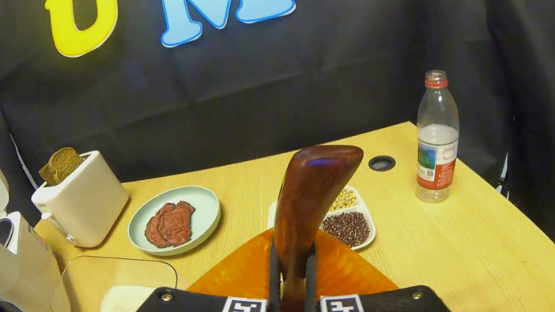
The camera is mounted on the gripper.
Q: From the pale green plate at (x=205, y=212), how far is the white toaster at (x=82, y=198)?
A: Roughly 27 centimetres
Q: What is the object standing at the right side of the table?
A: a plastic bottle with a red cap
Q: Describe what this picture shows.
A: A gripper holds a dark brown wooden handle over a light wood table with a toaster, a plate of reddish-brown food, a divided dish and a bottle, in front of a black cloth backdrop.
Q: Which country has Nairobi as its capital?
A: Nairobi is the capital of Kenya.
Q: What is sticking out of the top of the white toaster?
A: Brown bread-like slices are sticking out of the toaster.
